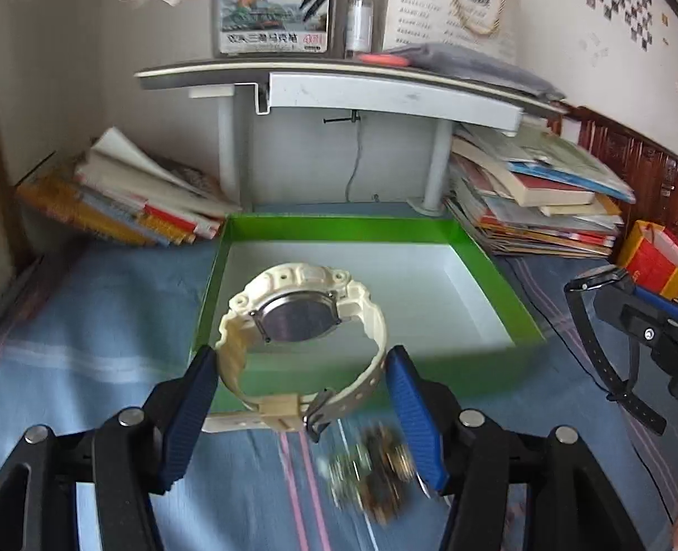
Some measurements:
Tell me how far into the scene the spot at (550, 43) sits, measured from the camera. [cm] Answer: 50.7
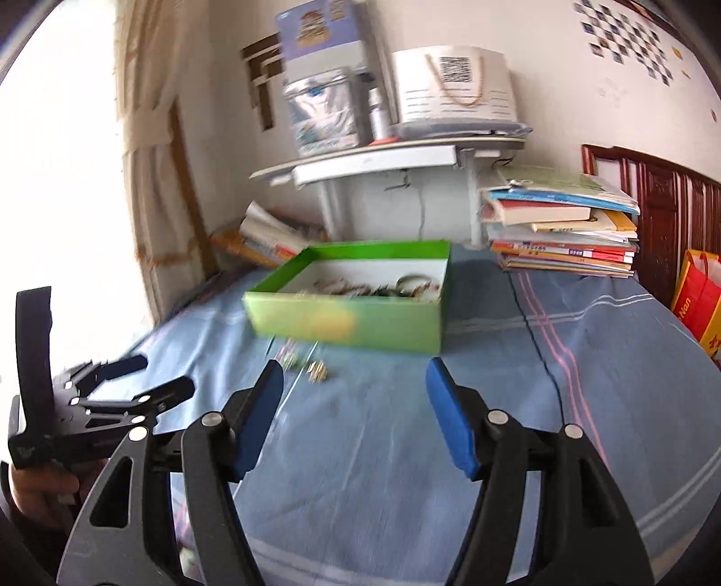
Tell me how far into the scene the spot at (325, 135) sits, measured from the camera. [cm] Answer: 48.6
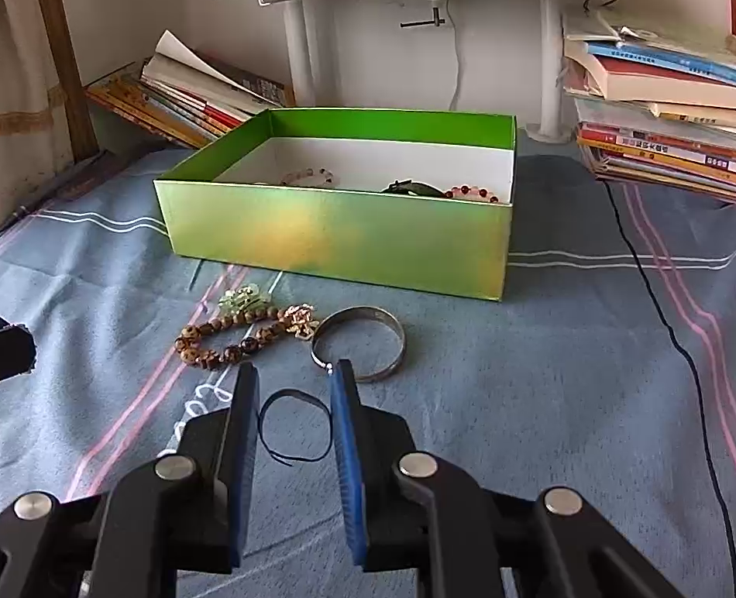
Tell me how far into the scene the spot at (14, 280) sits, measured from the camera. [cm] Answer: 37.1
